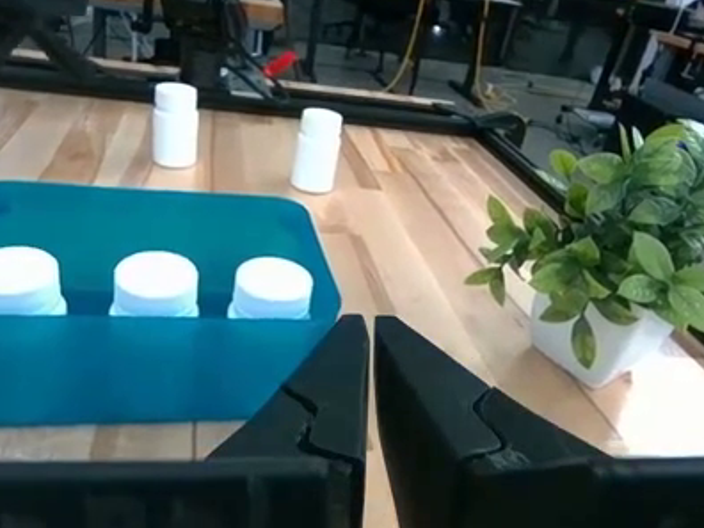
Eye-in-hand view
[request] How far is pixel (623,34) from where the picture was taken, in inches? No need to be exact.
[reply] About 138 inches
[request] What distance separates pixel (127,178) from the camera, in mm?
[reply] About 494 millimetres
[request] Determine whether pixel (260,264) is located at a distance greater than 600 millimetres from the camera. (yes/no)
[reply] No
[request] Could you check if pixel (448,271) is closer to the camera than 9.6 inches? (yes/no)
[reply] No
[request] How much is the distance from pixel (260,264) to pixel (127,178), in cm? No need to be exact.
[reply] About 28 centimetres
